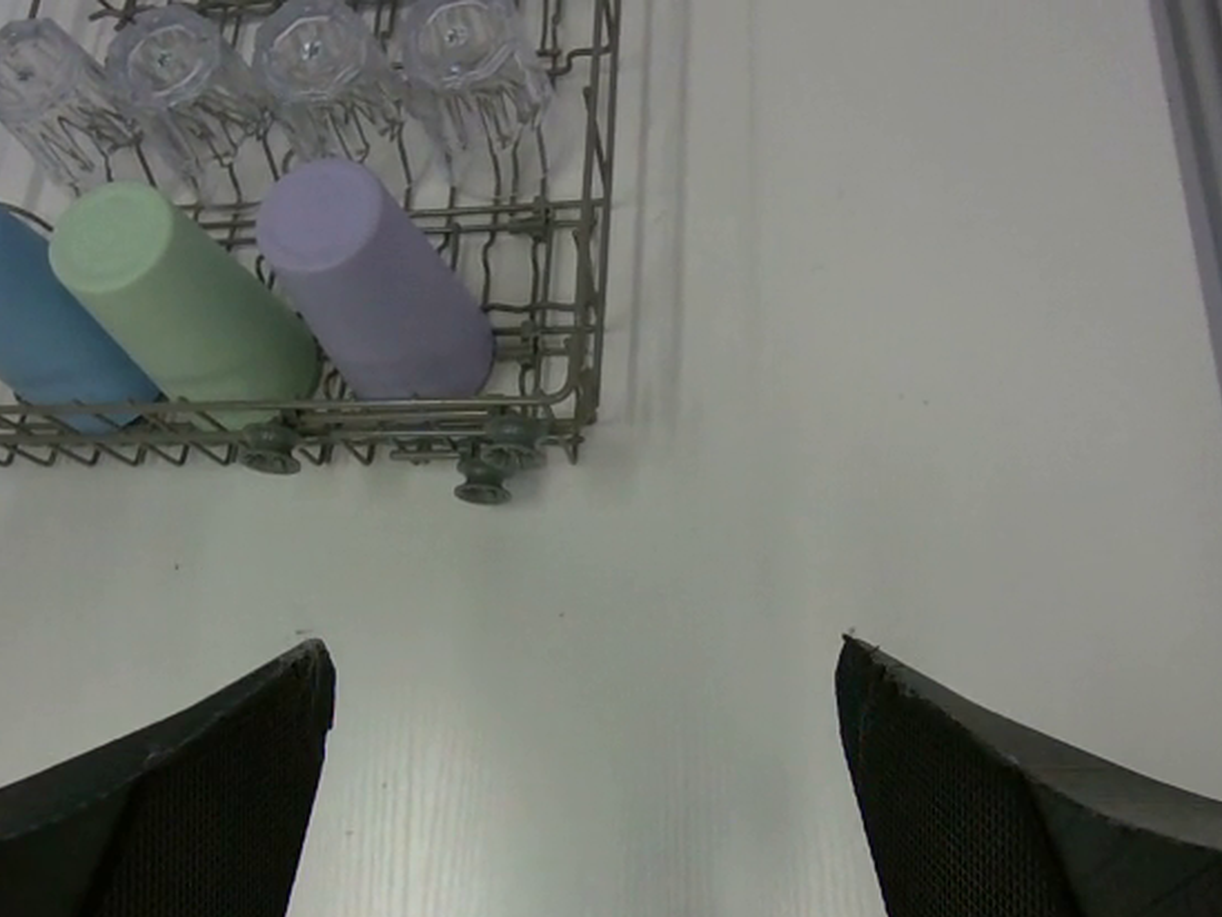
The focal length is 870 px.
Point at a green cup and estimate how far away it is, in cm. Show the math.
Location: (190, 317)
Edges: (134, 357), (233, 258)
Apparent size = √((233 - 134)² + (357 - 258)²) = 140 px
Real size ≈ 6.8 cm
Depth = focal length · real size / apparent size = 870 · 6.8 / 140 = 42.3 cm
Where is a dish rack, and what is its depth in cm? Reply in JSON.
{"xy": [528, 243], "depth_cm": 51.9}
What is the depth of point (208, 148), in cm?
51.7
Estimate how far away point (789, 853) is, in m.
0.402
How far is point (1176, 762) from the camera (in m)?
0.389
